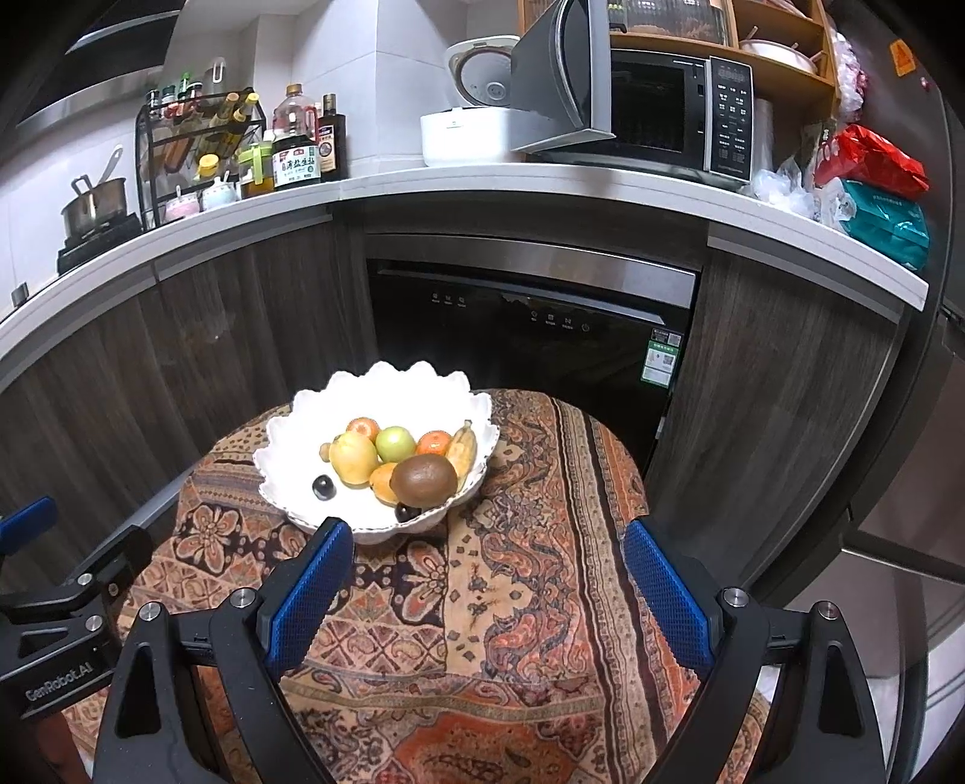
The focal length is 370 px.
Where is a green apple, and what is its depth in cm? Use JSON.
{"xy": [393, 442], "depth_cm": 41.4}
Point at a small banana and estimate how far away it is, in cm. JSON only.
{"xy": [464, 456], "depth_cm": 39.7}
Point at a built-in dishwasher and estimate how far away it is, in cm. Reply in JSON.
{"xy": [584, 327], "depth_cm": 52.7}
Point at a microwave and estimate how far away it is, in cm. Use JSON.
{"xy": [692, 134], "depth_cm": 43.8}
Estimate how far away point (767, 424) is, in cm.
44.0
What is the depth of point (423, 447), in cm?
42.3
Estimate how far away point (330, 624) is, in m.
0.277
